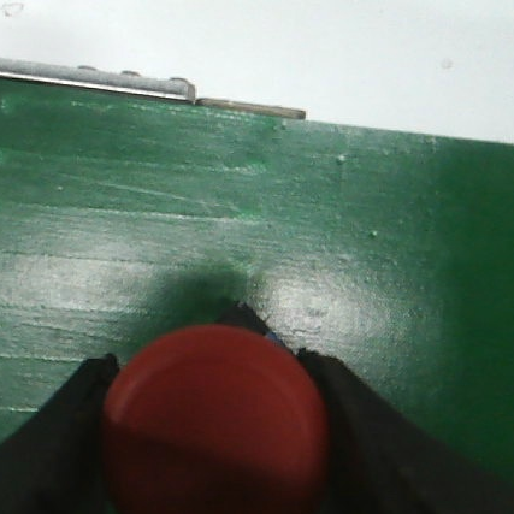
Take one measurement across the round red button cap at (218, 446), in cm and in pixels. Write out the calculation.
Real size ~ 3.8 cm
Endpoints: (102, 446), (328, 446)
Size in pixels = 328 - 102 = 226 px
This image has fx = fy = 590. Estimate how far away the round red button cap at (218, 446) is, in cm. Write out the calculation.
Distance = focal length * real size / size in pixels = 590 * 3.8 / 226 = 9.9 cm
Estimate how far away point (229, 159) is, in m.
0.171
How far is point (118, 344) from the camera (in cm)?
16.8
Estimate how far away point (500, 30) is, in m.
0.245
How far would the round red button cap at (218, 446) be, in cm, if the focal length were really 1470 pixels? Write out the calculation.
Distance = focal length * real size / size in pixels = 1470 * 3.8 / 226 = 24.7 cm
